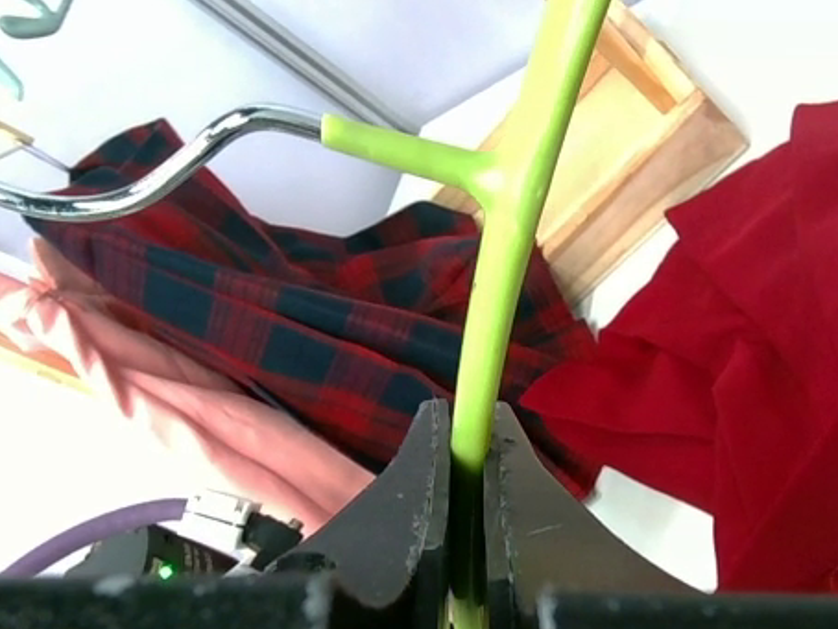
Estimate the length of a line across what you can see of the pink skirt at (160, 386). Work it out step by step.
Real size ≈ 5.2 cm
Endpoints: (135, 422), (183, 355)
Size in pixels = √((183 - 135)² + (422 - 355)²) = 82 px
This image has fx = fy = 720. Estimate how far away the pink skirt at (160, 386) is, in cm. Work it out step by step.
Depth = focal length · real size / size in pixels = 720 · 5.2 / 82 = 45.7 cm
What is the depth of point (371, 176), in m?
1.026
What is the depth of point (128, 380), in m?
0.448
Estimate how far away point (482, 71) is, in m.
0.736
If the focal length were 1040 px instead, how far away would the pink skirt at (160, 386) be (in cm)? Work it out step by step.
Depth = focal length · real size / size in pixels = 1040 · 5.2 / 82 = 66.0 cm
